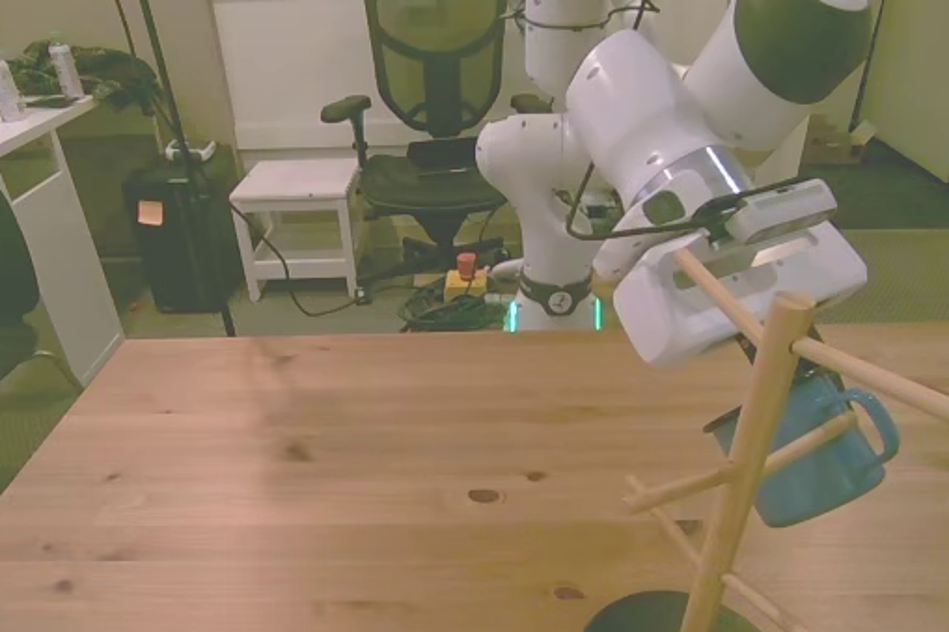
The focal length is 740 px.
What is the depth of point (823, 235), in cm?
54.9
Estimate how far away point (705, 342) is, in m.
0.52
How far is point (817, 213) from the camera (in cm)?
55.7
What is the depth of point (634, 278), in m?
0.49
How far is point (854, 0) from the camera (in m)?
0.49
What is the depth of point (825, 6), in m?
0.49
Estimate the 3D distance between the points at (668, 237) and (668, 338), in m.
0.07
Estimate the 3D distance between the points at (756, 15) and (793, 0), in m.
0.02
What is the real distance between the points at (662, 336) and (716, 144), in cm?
16.4
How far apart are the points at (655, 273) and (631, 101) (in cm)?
14.2
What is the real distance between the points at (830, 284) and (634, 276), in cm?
15.7
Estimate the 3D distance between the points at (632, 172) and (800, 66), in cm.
12.7
